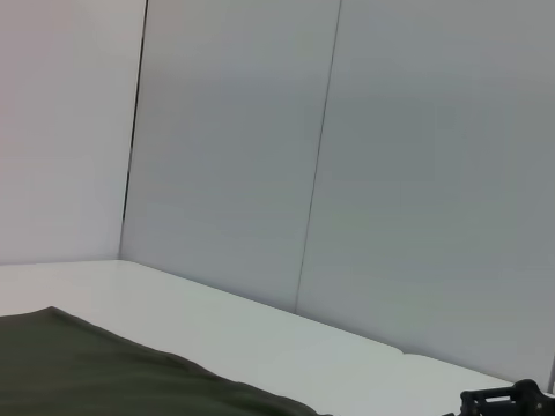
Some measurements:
<question>Which is closest to the camera between pixel (305, 331) and pixel (216, 255)?
a. pixel (305, 331)
b. pixel (216, 255)</question>
<answer>a</answer>
<question>If I'm looking through this camera, how far away is pixel (185, 24)?
a. 113.3cm
b. 218.3cm</question>
<answer>a</answer>
<question>Please identify which of pixel (463, 27) and pixel (141, 236) is nearest the camera.
a. pixel (463, 27)
b. pixel (141, 236)</question>
<answer>a</answer>
<question>what depth is pixel (486, 66) at
a. 41.6cm
b. 178.9cm
c. 86.3cm</question>
<answer>c</answer>
<question>How far is pixel (463, 27) to pixel (305, 331)?
a. 43.5cm
b. 28.2cm</question>
<answer>a</answer>
<question>depth of pixel (172, 116)
a. 24.4cm
b. 40.9cm
c. 68.6cm
d. 115.2cm</question>
<answer>d</answer>
